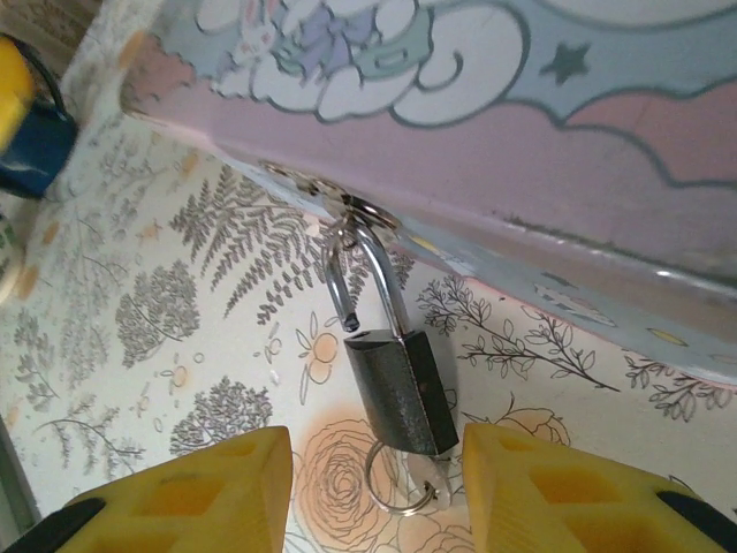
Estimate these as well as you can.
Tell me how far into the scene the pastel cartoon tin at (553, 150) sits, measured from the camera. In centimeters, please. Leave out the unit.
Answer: 5.4
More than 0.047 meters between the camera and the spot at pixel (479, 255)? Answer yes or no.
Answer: Yes.
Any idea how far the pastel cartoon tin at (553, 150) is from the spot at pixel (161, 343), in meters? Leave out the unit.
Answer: 0.205
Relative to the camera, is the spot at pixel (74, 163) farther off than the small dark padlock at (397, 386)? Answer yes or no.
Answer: Yes.
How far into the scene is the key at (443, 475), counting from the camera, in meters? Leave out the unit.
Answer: 0.120
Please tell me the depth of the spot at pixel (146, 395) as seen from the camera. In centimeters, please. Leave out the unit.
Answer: 20.5
